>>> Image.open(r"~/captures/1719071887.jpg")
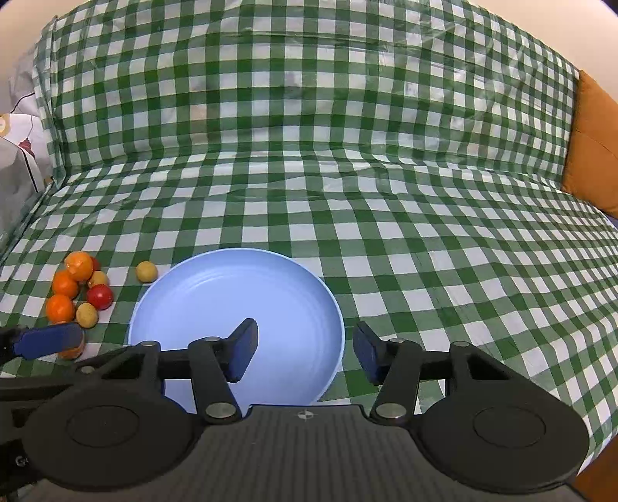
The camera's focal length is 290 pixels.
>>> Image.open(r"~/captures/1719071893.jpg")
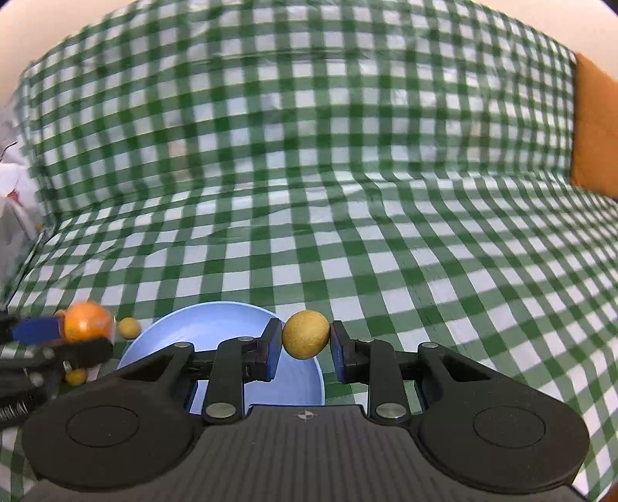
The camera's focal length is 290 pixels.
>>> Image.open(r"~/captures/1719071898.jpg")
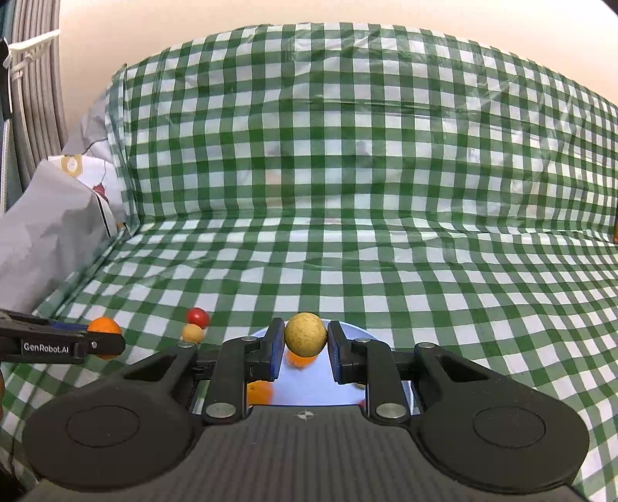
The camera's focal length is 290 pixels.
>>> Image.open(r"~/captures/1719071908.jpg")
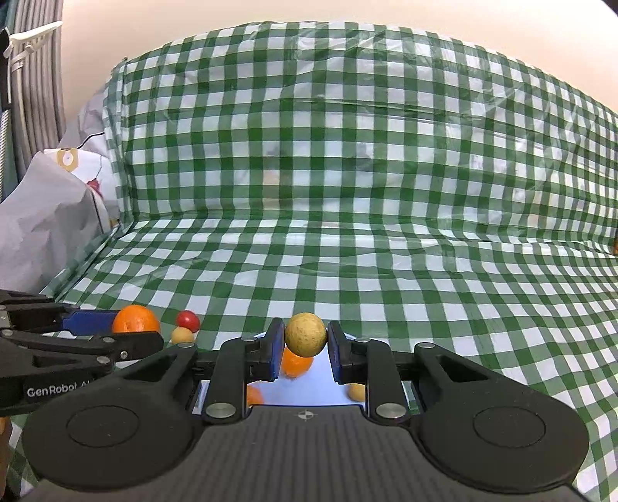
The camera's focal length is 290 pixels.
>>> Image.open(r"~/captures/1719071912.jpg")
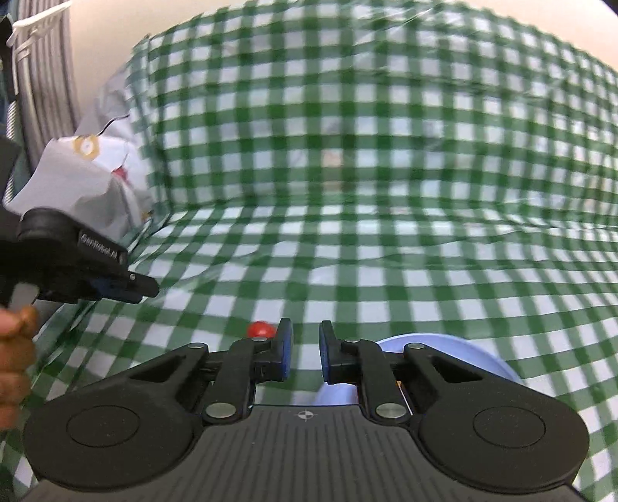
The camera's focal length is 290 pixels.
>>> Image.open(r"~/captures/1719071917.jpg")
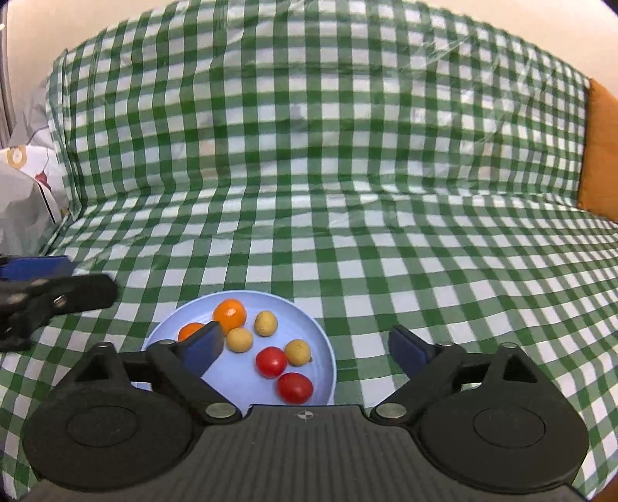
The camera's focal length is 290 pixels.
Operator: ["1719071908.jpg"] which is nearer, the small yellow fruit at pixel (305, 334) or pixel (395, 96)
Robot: small yellow fruit at pixel (305, 334)
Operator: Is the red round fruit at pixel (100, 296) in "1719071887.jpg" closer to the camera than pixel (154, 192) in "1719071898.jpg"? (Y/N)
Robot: Y
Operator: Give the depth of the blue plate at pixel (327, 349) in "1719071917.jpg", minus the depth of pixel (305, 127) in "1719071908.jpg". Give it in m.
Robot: -0.252
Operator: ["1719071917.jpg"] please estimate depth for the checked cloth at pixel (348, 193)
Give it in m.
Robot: 0.541
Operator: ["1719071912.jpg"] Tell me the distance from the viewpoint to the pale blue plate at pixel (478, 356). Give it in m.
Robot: 0.236
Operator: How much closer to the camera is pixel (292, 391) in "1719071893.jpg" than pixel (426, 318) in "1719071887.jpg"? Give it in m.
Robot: 0.061
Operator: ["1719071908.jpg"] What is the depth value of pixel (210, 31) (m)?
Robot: 0.487
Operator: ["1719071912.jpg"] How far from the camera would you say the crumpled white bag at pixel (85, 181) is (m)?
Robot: 0.356
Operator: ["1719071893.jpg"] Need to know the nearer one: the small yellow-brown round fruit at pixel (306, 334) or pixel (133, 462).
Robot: pixel (133, 462)
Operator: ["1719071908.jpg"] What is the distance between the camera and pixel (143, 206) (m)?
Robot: 0.601
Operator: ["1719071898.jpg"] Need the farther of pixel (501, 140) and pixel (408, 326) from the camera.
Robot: pixel (501, 140)
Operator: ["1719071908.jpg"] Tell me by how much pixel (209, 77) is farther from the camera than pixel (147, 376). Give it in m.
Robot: 0.430
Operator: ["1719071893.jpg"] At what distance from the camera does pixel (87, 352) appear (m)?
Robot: 0.130
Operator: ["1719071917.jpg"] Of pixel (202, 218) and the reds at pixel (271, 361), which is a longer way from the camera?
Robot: pixel (202, 218)
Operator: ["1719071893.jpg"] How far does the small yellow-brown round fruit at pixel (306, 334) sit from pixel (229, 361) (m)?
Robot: 0.059
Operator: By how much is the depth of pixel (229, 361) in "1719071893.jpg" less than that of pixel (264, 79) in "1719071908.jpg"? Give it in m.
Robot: 0.420
